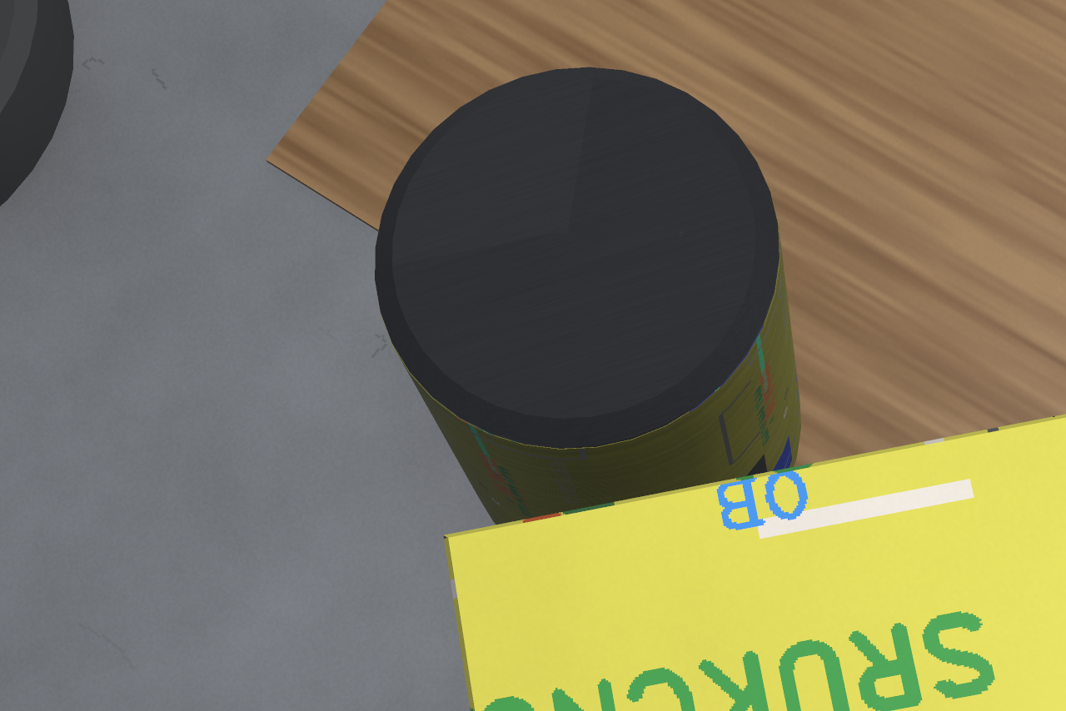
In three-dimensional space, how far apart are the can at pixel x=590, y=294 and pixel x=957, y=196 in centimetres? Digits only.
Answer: 14.4
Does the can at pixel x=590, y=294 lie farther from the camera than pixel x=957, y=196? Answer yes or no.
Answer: no
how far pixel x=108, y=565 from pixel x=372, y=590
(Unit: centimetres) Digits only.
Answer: 6.1
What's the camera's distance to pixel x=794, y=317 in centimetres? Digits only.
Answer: 56.4
